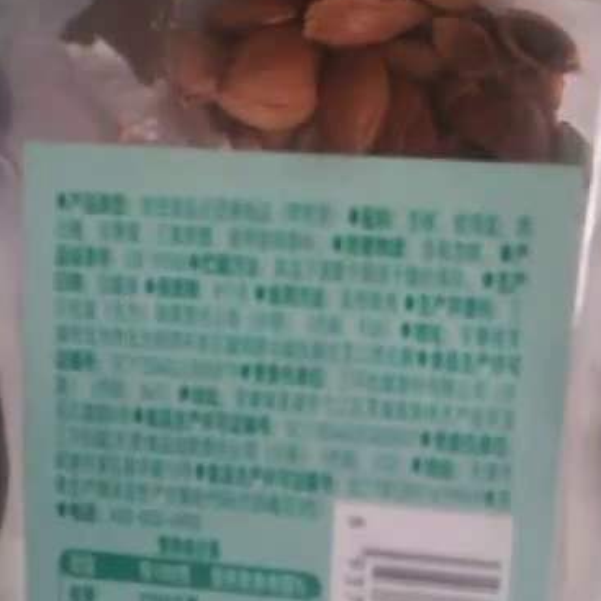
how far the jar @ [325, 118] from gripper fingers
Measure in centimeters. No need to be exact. approx. 5 cm
